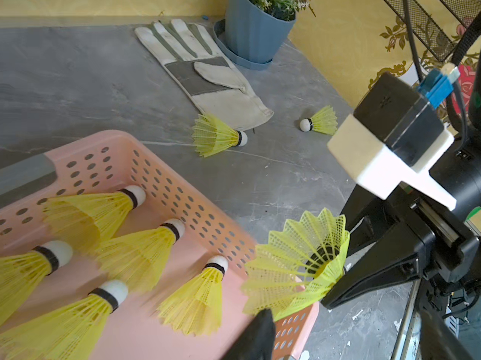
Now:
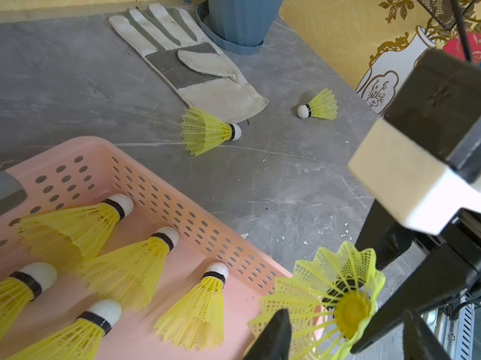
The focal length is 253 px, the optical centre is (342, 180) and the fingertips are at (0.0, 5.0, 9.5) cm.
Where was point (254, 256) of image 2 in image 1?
[254, 250]
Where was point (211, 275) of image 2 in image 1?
[212, 266]
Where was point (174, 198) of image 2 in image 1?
[187, 191]
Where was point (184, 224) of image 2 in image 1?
[191, 217]
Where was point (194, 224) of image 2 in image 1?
[201, 217]
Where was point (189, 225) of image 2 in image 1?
[196, 218]
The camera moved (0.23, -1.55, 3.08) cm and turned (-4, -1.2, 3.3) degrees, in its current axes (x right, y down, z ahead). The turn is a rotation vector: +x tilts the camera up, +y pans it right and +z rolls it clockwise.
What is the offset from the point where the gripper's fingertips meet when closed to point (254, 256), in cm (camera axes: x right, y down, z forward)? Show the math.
In image 1: (254, 250)
Lens distortion: small
Corrected for the turn = (254, 250) rotated by (4, 1.2, -3.3) degrees = (265, 236)
Disparity in y = 236 - 256 = -20 px
Pixels from centre = 236 - 180 = 56 px
Depth = (focal length × move down - pixels from centre × move ahead) / disparity = (253 × (-1.55) - 56 × 3.08) / (-20) = (-392.15 - 172.48) / (-20) = -564.63 / (-20) = 28.2 cm
Right of the camera ≈ -9.8 cm
Down from the camera ≈ 7.9 cm
Offset = (right, down, depth) - fingertips = (-9.8, 7.9, 28.2) - (0.0, 5.0, 9.5) = (-9.8, 2.9, 18.7) cm
Is that point where the fingertips would close? no
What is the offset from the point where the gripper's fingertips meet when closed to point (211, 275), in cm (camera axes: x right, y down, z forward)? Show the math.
In image 1: (212, 266)
Lens distortion: small
Corrected for the turn = (212, 266) rotated by (4, 1.2, -3.3) degrees = (226, 253)
Disparity in y = 253 - 275 = -22 px
Pixels from centre = 253 - 180 = 73 px
Depth = (focal length × move down - pixels from centre × move ahead) / disparity = (253 × (-1.55) - 73 × 3.08) / (-22) = (-392.15 - 224.84) / (-22) = -616.99 / (-22) = 28.0 cm
Right of the camera ≈ -14.6 cm
Down from the camera ≈ 9.9 cm
Offset = (right, down, depth) - fingertips = (-14.6, 9.9, 28.0) - (0.0, 5.0, 9.5) = (-14.6, 4.9, 18.5) cm
Is that point where the fingertips would close? no
